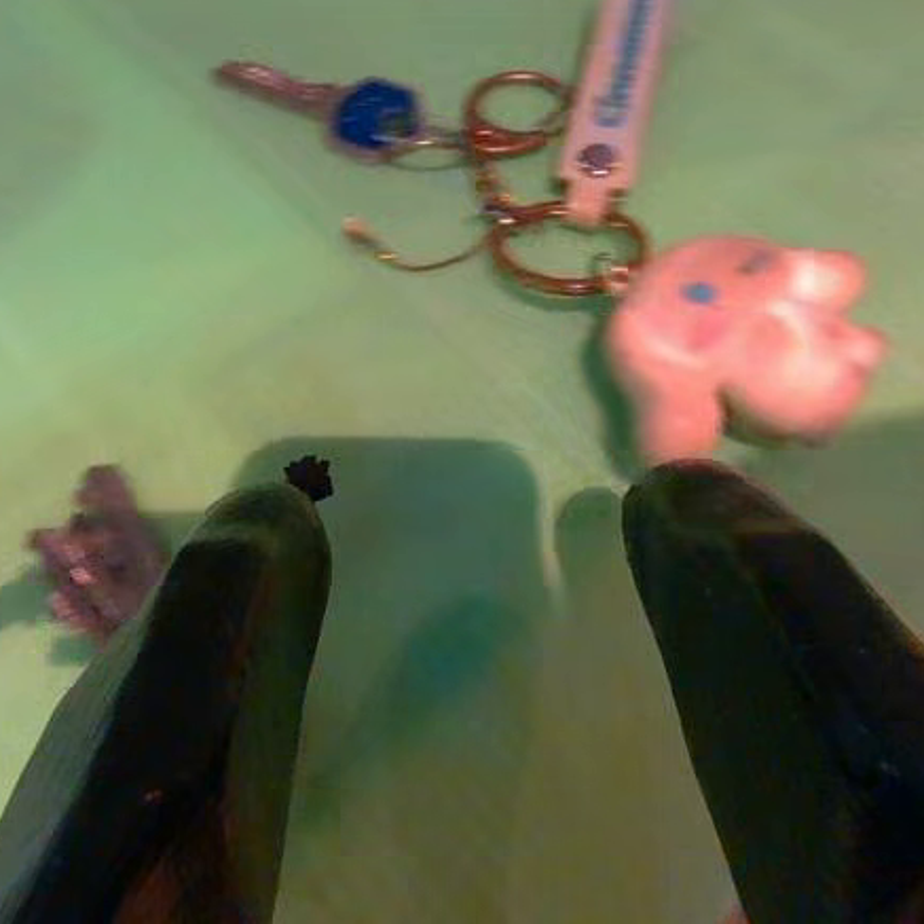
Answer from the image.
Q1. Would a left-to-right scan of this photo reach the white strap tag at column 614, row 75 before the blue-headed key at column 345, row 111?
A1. no

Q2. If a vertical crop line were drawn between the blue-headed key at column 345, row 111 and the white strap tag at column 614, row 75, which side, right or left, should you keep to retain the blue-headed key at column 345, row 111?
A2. left

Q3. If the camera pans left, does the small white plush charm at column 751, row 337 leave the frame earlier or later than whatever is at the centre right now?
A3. earlier

